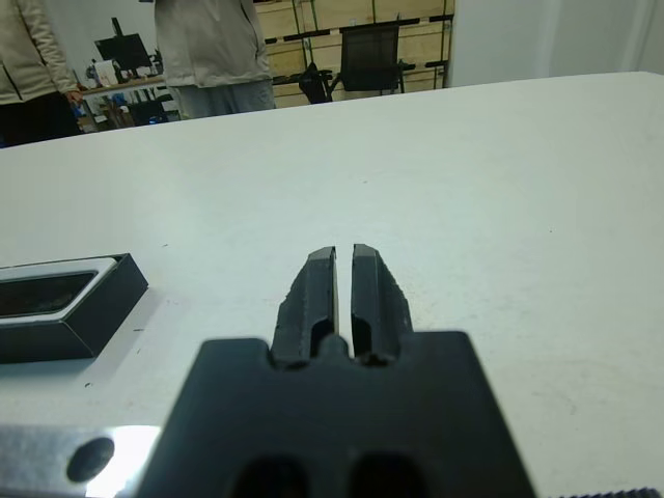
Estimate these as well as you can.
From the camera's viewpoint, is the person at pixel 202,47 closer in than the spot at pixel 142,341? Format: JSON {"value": false}
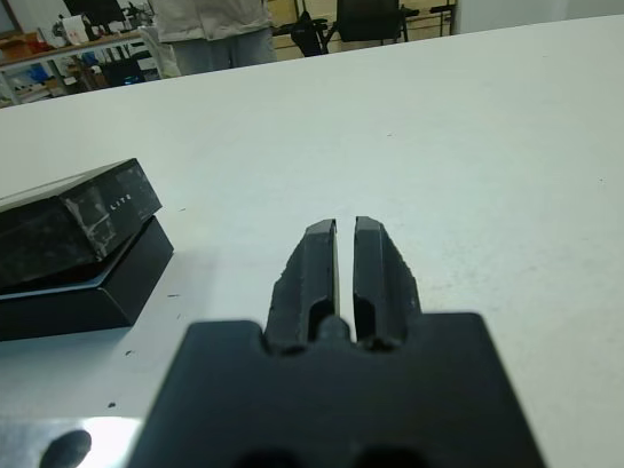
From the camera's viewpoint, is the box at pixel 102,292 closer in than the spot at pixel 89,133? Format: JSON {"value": true}
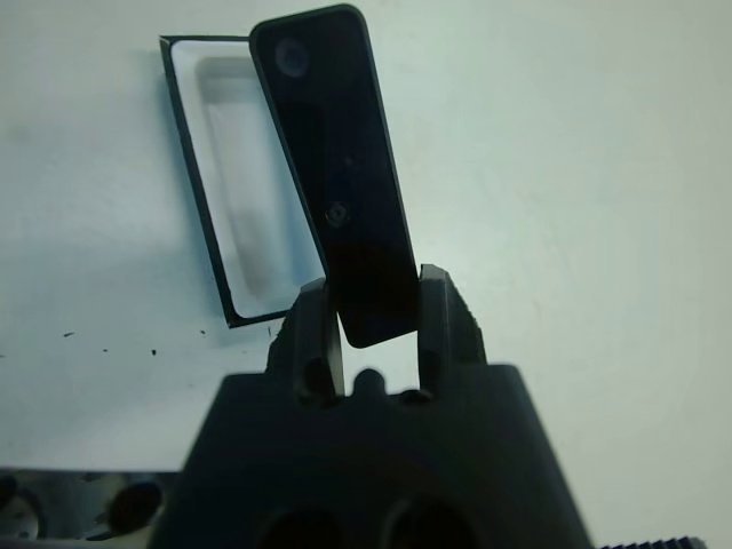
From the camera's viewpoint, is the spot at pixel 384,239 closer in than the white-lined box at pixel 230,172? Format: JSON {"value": true}
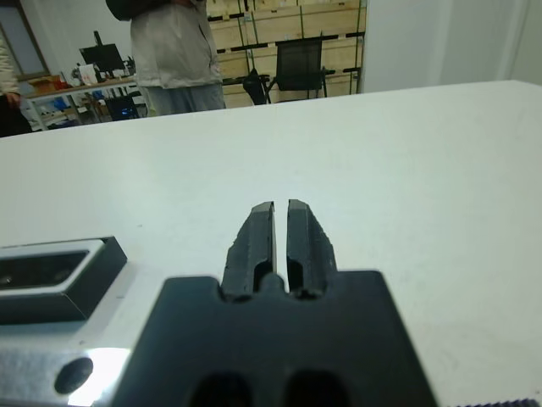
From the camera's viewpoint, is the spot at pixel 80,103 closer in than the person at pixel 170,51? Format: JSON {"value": false}
